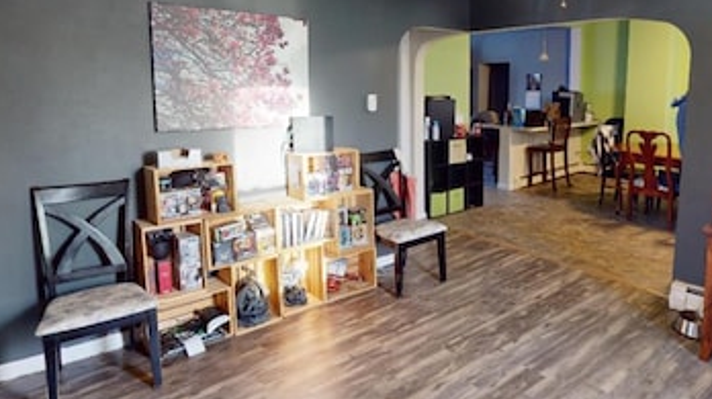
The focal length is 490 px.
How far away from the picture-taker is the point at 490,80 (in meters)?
9.40

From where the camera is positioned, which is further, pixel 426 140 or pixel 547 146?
pixel 547 146

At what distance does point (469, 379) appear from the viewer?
2.63 m

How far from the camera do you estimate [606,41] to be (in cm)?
760

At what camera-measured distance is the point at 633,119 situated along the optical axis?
7004 mm

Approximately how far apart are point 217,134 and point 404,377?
191cm

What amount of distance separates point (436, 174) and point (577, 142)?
12.3 feet

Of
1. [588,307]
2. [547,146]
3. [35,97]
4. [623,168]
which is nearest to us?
[35,97]

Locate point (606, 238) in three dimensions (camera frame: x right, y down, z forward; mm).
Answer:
(2544, 383, 4667)

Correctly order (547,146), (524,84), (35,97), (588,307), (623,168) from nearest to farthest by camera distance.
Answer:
(35,97) → (588,307) → (623,168) → (547,146) → (524,84)

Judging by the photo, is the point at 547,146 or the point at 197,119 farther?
the point at 547,146

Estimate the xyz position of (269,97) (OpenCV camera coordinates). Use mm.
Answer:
(-580, -733, 3447)

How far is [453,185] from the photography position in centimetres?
572

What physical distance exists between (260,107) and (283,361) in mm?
1640

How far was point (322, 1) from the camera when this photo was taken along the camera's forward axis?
359 cm

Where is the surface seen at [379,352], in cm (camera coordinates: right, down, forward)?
(17, 87, 295)

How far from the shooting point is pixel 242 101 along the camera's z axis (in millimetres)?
3346

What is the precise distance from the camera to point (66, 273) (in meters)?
2.94

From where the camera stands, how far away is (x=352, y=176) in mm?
3695

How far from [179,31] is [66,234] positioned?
1.32 m

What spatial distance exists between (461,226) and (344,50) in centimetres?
244

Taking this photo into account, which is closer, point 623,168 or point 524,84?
point 623,168

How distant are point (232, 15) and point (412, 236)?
1.98 m
